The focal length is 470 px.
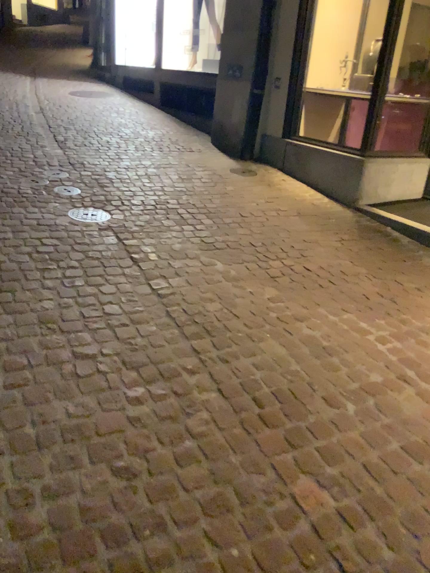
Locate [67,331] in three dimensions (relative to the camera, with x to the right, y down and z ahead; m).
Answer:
(-0.67, 0.23, 2.17)

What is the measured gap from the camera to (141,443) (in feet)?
5.48

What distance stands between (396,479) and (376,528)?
24cm

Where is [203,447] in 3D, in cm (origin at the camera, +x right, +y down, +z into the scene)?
(-4, 60, 169)

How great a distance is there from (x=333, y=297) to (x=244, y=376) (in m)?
0.99

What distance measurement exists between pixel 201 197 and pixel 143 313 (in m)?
1.96

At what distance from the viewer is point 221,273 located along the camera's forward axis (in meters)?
2.92

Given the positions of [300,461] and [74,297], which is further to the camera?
[74,297]

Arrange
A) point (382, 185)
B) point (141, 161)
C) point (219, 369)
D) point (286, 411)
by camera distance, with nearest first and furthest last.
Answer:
point (286, 411) < point (219, 369) < point (382, 185) < point (141, 161)

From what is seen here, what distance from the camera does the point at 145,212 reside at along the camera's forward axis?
3645 mm

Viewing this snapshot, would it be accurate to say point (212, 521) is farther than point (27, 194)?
No

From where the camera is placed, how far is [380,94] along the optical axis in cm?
408

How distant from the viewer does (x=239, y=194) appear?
14.1 feet

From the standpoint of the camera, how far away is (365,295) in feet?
9.47

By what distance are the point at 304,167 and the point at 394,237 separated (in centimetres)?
140

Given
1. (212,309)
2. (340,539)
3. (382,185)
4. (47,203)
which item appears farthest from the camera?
(382,185)

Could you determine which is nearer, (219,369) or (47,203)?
(219,369)

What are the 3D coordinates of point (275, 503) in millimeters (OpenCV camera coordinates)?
(198, 724, 1529)

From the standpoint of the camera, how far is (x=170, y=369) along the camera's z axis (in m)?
2.05

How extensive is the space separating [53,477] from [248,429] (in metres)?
0.71

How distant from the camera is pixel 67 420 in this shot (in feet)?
5.60

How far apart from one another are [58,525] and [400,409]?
1.40 meters

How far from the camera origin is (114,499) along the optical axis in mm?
1461
